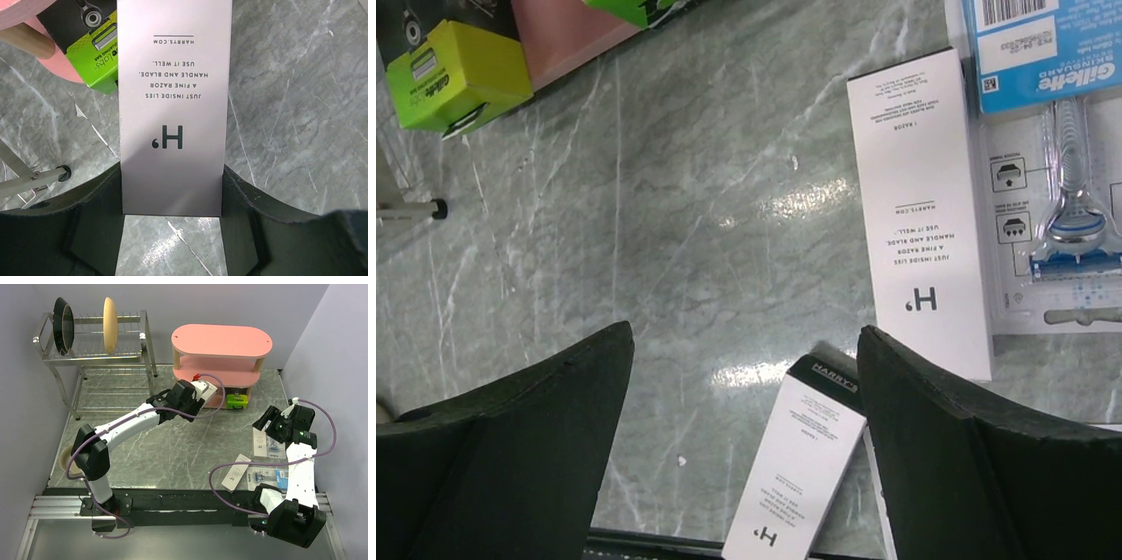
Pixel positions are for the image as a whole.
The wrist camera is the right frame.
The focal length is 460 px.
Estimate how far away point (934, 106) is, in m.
0.223
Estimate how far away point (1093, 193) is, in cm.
22.1
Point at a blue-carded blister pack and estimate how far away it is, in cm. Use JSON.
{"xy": [1058, 117], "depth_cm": 21.6}
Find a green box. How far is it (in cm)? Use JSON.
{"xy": [451, 64], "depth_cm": 32.3}
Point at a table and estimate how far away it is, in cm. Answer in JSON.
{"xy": [744, 337], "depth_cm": 34.0}
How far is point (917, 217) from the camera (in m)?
0.236
